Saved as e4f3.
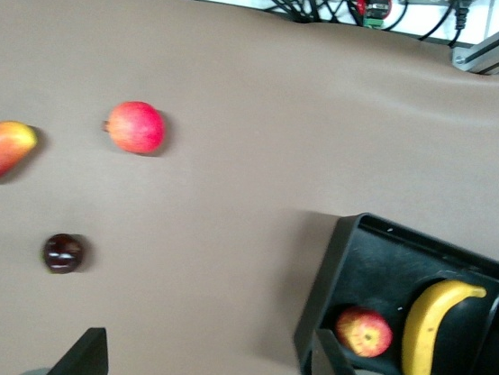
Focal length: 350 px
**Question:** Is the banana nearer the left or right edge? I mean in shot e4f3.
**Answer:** Right

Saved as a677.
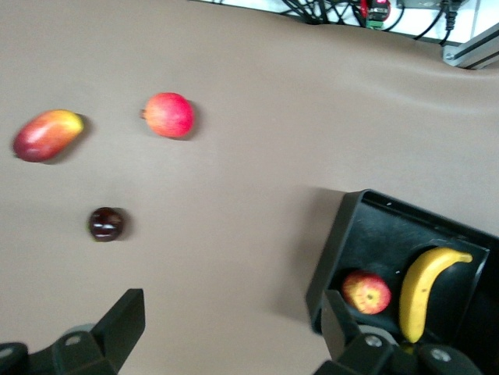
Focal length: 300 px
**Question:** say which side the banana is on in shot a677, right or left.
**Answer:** Right

